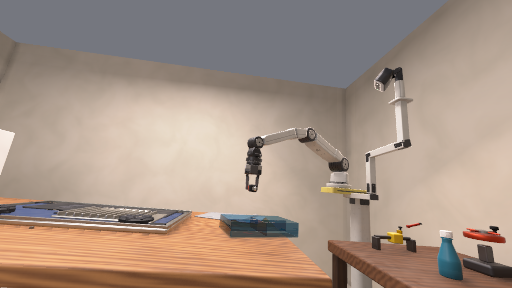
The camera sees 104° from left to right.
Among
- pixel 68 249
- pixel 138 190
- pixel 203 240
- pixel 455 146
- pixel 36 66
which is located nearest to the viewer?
pixel 68 249

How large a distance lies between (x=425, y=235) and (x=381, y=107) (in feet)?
3.961

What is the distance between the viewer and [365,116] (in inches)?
91.58

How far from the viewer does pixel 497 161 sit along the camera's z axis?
111.5 cm

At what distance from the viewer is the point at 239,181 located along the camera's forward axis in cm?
241.2

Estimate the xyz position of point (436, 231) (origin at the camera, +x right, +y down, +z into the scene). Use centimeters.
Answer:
(125.1, 60.6, 140.0)

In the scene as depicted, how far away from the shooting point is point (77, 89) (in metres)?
2.410

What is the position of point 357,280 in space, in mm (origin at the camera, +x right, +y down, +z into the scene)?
(540, 726, 1075)

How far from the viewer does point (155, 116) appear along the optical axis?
2.453 metres

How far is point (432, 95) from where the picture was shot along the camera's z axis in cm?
153.7

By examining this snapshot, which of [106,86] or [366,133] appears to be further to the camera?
[106,86]

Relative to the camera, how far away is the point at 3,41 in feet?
7.579

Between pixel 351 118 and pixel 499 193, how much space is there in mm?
1635

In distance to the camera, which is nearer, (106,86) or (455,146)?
(455,146)

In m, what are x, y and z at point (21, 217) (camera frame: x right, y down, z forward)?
(-0.884, 0.277, 0.761)

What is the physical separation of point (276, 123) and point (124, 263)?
7.425 ft

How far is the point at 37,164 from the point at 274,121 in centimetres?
270.2

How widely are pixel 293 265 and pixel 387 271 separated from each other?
0.291 meters

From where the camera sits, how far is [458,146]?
1.319 meters

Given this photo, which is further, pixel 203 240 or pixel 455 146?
pixel 455 146

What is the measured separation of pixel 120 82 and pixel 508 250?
3.548m

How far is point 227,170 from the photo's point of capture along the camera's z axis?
2.422 metres

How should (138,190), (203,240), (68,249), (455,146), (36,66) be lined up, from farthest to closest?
(36,66)
(138,190)
(455,146)
(203,240)
(68,249)
